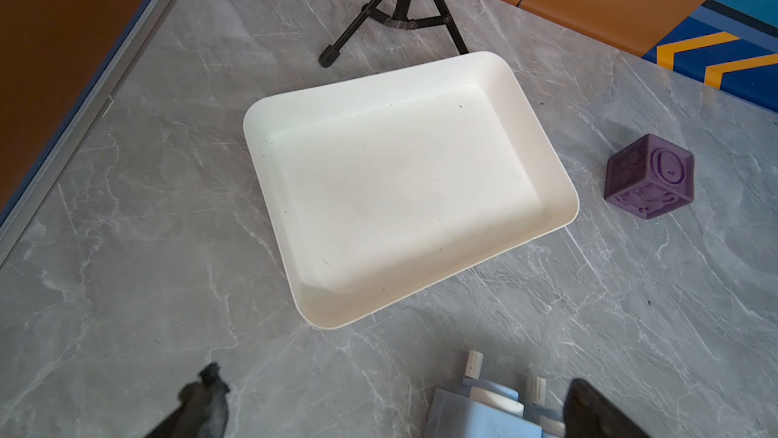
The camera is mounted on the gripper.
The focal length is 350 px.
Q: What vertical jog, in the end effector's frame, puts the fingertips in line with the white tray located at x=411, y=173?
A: Down 2 inches
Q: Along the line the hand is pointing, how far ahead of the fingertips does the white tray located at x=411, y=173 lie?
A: 10 inches
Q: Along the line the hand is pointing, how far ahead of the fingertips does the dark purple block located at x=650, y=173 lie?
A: 10 inches
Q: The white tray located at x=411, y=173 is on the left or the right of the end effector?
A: Right
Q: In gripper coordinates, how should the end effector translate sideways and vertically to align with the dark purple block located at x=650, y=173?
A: Right 10 inches and down 2 inches
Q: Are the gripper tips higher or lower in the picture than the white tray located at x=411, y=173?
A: Lower
